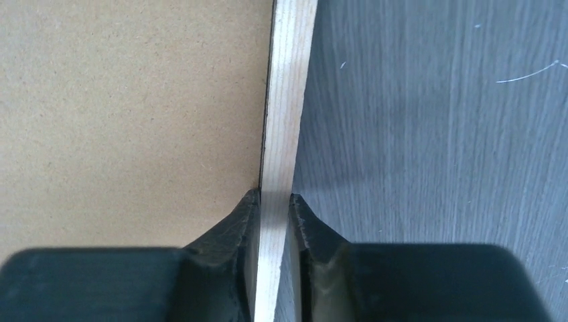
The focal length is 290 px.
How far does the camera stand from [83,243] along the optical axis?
15.7 centimetres

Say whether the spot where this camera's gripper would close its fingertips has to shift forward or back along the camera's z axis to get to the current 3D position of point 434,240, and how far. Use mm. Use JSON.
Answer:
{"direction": "forward", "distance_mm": 34}

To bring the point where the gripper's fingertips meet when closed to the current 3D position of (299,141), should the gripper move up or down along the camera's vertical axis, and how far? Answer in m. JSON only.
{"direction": "up", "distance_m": 0.030}

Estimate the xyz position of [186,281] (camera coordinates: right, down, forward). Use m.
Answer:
(-0.015, 0.019, 0.046)

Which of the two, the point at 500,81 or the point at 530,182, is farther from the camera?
the point at 530,182

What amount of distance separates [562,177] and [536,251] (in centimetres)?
5.8

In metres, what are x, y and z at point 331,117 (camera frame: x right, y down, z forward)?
(0.024, -0.023, 0.140)

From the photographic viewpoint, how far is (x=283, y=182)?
0.458 ft

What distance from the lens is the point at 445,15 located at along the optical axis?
12.4 centimetres

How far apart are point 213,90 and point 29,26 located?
2.79 inches

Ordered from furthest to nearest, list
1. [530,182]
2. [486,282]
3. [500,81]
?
[530,182], [500,81], [486,282]

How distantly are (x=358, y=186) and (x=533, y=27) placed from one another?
0.11 meters

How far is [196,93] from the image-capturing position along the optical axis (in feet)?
0.41

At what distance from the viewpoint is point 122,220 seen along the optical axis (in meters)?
0.15

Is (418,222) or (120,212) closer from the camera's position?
(120,212)

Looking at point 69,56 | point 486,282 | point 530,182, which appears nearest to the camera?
point 486,282

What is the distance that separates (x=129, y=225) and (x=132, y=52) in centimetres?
8.9

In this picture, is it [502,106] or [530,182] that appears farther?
[530,182]

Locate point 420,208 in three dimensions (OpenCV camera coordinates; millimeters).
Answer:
(83, 26, 171)

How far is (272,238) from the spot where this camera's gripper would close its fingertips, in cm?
2.2

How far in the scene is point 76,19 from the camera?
4.26 inches

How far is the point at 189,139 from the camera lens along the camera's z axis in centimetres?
13.4

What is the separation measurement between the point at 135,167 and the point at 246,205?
0.194 ft

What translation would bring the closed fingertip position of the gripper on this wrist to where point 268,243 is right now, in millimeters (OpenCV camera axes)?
(-4, 24, 6)

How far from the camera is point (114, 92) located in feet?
0.40

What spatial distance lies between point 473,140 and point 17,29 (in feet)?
0.69

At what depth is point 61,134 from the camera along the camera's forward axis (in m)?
0.13
